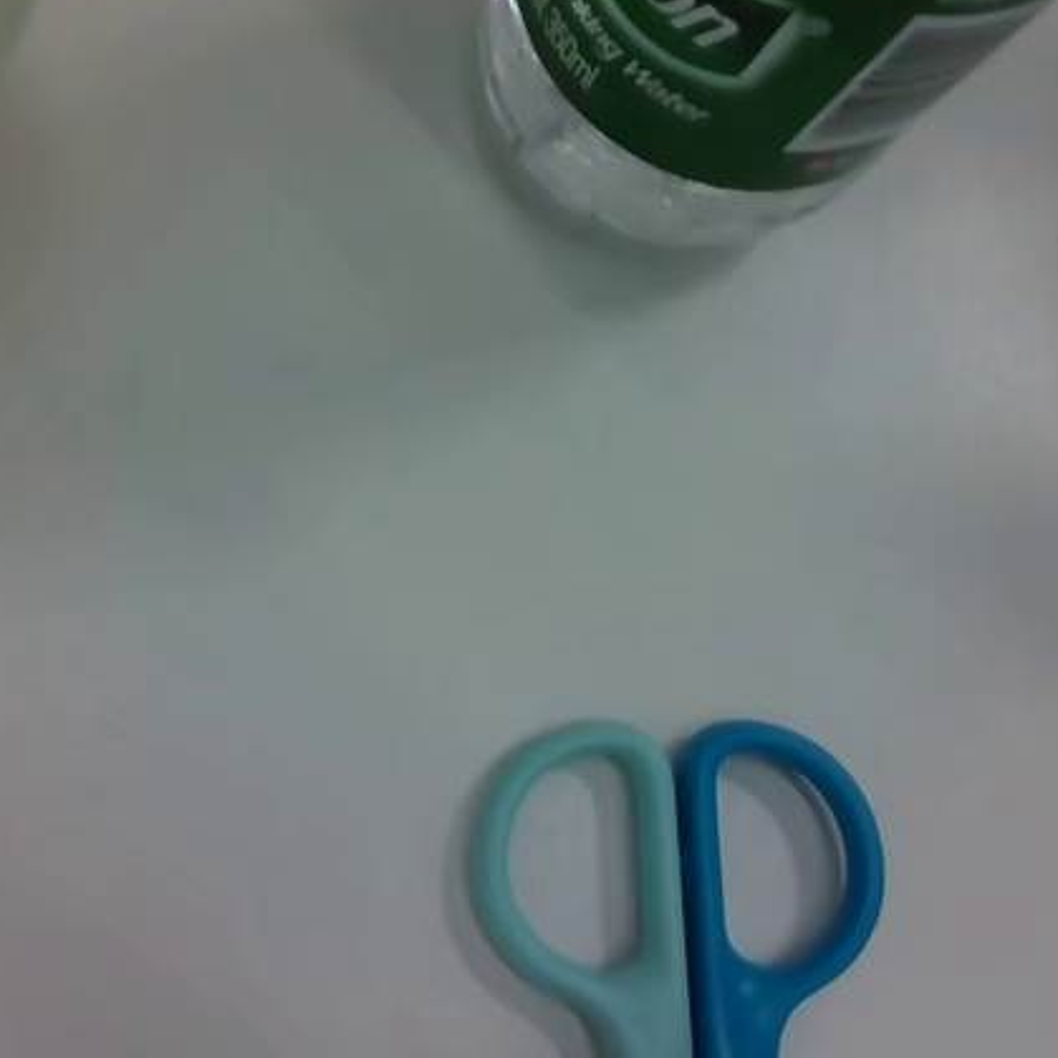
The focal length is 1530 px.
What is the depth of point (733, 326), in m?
0.226
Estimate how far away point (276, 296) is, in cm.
21.6
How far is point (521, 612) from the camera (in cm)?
21.0
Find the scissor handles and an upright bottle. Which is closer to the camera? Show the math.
Scissor handles: pixel (667, 882), depth ≈ 20.1 cm
Upright bottle: pixel (768, 23), depth ≈ 17.1 cm
Comparison: 17.1 < 20.1
Closer: upright bottle
